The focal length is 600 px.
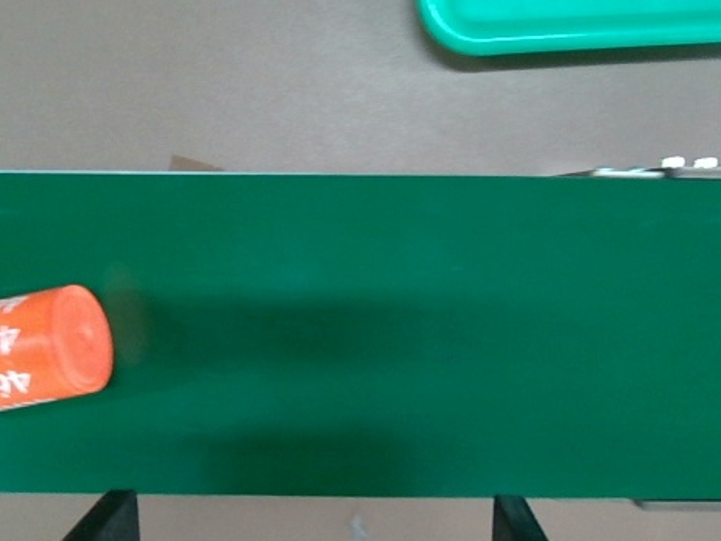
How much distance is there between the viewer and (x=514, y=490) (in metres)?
0.275

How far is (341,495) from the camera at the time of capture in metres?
0.274

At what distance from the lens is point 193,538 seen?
0.356 metres

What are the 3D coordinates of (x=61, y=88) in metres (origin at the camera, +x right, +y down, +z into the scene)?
(-0.161, -0.098, 0.326)

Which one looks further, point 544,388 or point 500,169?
point 500,169

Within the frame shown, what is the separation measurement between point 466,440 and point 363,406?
0.163 ft

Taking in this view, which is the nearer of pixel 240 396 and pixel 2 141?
pixel 240 396

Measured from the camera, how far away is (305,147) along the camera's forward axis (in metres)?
0.329

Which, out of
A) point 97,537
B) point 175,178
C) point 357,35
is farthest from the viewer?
point 357,35

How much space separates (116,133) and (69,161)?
0.030 meters

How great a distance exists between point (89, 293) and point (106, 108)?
12.5 cm

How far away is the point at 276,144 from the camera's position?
1.080 feet

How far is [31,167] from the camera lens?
0.331 m

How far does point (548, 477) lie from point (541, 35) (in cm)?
21.4

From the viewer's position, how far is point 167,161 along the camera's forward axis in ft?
1.084

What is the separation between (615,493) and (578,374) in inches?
2.38

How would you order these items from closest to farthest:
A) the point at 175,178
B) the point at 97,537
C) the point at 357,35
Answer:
1. the point at 97,537
2. the point at 175,178
3. the point at 357,35

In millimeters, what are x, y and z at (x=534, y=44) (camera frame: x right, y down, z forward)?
(86, -112, 301)

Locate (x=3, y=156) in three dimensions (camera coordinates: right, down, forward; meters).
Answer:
(-0.195, -0.062, 0.330)

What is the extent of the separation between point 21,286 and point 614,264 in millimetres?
263

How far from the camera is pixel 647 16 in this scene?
31.6 cm

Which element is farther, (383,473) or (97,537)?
(383,473)

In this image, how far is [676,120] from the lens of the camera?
0.328m
